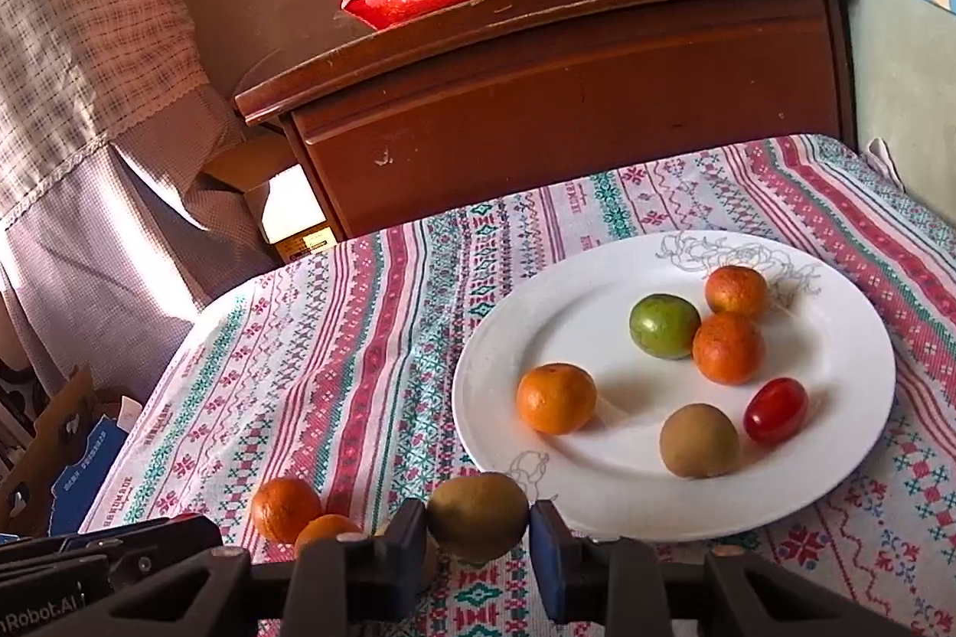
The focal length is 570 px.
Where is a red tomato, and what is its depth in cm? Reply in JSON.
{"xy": [775, 408], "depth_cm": 19.4}
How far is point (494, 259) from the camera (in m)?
0.377
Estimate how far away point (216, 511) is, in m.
0.281
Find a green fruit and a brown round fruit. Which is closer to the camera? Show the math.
Green fruit: pixel (663, 325), depth ≈ 24.4 cm
Brown round fruit: pixel (478, 517), depth ≈ 13.3 cm
Compare the depths: 13.3 < 24.4
Closer: brown round fruit
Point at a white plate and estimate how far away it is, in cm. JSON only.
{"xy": [849, 354], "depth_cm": 21.1}
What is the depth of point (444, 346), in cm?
32.2
